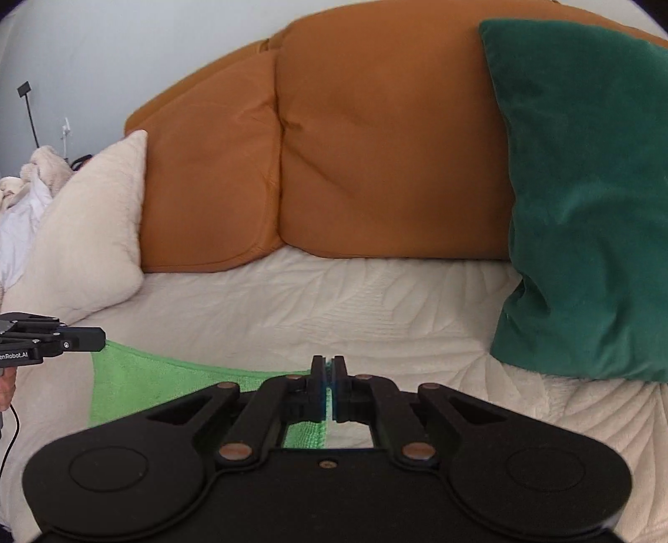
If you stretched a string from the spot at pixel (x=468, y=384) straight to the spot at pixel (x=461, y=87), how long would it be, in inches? 11.9
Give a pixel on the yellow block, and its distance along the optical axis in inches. Not in this picture.
